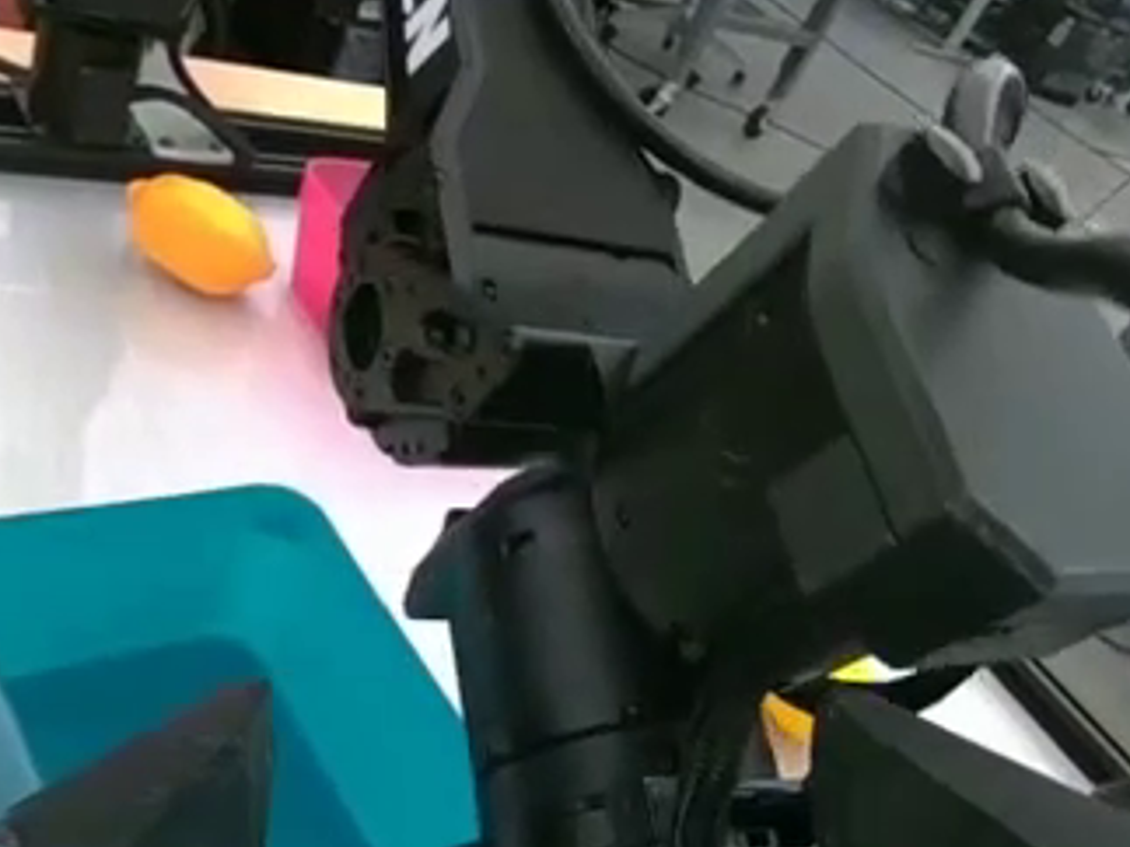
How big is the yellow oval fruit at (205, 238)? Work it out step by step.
Real span ≈ 7.7 cm
Edges: (132, 186), (262, 279)
Span in the image = √((262 - 132)² + (279 - 186)²) = 160 px
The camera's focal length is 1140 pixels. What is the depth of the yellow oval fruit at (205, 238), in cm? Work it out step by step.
Depth = focal length × real span / span in the image = 1140 × 7.7 / 160 = 54.9 cm
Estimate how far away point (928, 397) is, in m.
0.14
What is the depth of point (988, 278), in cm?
15.4
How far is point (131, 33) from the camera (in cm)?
59.1
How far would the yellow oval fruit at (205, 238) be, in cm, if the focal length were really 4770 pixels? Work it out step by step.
Depth = focal length × real span / span in the image = 4770 × 7.7 / 160 = 229.6 cm
